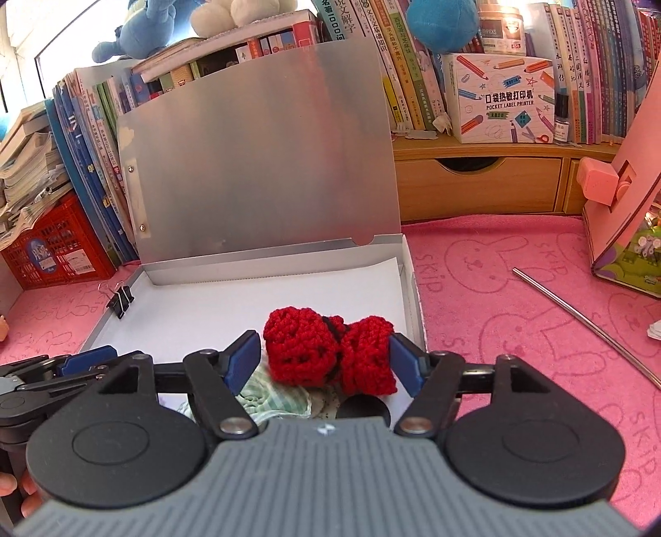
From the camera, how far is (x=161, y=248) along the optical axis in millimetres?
333

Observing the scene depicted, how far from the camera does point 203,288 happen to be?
0.310 metres

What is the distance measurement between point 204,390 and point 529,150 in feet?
1.132

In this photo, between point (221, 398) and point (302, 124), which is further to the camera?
point (302, 124)

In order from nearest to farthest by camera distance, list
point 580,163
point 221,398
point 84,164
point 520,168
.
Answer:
1. point 221,398
2. point 580,163
3. point 520,168
4. point 84,164

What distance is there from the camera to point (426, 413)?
6.1cm

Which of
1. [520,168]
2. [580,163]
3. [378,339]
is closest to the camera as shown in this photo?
[378,339]

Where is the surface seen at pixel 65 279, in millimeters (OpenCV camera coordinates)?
(-468, 31, 404)

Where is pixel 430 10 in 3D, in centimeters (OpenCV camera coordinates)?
(9.9, -24.0, 20.6)

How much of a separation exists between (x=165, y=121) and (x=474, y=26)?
1.116 ft

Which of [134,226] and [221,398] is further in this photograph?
[134,226]

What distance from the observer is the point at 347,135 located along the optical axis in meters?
0.260

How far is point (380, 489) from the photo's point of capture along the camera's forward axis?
0.129 ft

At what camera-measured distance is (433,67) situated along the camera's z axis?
0.920 ft

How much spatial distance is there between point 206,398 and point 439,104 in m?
0.358

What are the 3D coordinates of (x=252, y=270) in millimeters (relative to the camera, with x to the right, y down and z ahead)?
(-74, 7, 300)

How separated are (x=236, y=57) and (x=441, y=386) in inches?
13.79

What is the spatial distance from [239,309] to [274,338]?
0.121 m

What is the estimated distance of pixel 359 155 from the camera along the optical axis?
26.4cm

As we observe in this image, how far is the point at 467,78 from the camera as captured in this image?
0.236 meters

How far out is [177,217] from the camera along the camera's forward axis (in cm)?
31.9

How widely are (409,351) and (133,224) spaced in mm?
360

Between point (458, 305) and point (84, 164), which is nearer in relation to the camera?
point (458, 305)
